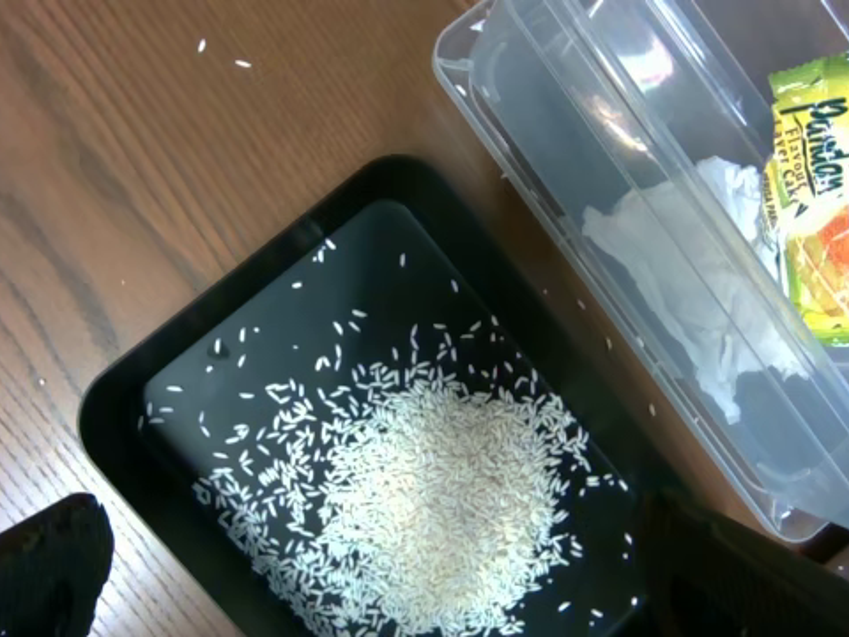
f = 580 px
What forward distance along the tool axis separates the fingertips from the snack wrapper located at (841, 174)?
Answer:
18.7 centimeters
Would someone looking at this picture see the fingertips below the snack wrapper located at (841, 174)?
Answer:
yes
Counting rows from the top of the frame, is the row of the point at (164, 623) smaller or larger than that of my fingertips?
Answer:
larger
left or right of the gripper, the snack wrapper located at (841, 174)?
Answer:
right
